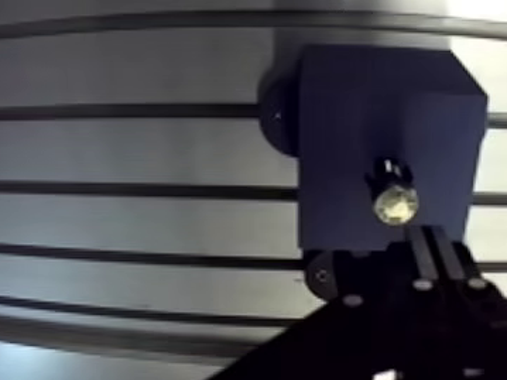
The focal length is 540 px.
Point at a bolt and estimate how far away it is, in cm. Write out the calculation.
Pixel: (393, 195)
Edges: (371, 197), (414, 187)
Size in the image = √((414 - 371)² + (197 - 187)²) = 44 px
True size ≈ 1.6 cm
Depth = focal length · true size / size in the image = 540 · 1.6 / 44 = 19.6 cm
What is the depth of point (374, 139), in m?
0.213
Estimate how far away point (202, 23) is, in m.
0.261
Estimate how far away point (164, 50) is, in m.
0.263
